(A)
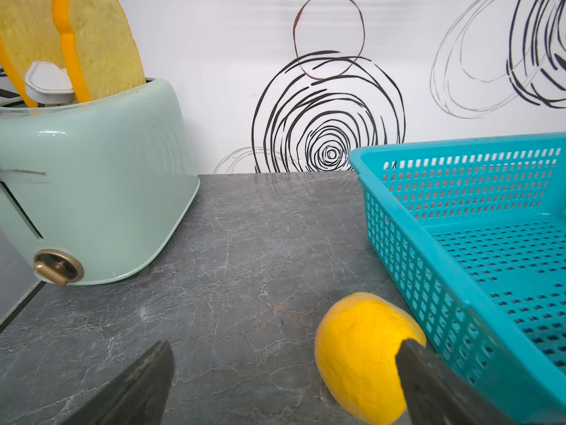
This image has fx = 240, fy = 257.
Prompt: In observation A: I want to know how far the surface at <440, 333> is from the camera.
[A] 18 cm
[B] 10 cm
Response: A

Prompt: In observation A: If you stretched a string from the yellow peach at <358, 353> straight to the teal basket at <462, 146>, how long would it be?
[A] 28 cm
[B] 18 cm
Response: A

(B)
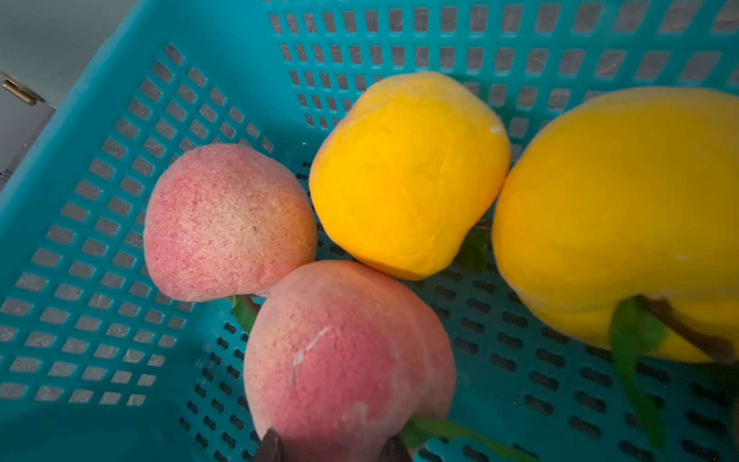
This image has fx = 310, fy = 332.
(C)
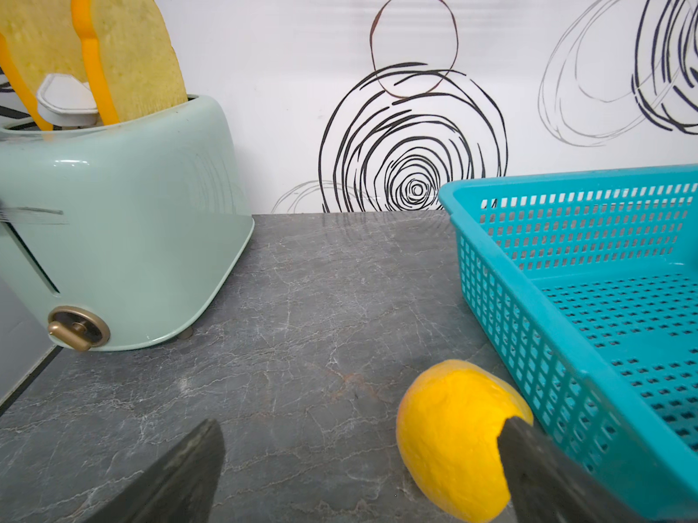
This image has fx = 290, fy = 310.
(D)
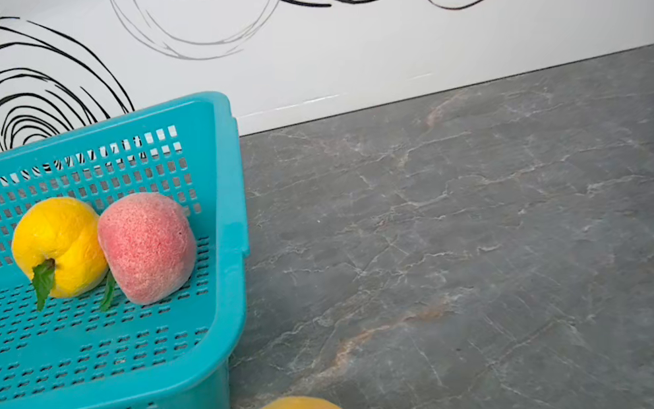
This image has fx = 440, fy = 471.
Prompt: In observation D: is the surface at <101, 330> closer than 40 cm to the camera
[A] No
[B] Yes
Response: B

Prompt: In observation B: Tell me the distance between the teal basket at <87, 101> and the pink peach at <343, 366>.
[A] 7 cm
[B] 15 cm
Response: B

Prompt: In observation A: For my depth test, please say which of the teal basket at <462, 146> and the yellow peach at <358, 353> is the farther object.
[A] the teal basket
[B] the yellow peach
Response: A

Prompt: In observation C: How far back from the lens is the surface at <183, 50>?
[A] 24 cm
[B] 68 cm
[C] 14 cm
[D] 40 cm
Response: D

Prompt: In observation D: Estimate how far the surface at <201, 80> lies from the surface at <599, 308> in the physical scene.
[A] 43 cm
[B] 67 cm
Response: A

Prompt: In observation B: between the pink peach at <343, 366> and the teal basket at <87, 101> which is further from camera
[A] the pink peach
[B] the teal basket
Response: B

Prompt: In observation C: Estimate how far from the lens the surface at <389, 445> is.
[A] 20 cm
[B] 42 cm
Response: A

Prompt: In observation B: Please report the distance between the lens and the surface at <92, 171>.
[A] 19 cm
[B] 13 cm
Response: B

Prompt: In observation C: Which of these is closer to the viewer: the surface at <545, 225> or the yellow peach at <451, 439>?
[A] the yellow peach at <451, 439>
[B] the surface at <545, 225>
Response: A

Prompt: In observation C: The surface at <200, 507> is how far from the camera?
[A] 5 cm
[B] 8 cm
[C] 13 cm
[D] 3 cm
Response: B

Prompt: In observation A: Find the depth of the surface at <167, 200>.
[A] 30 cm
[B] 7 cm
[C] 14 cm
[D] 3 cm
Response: A

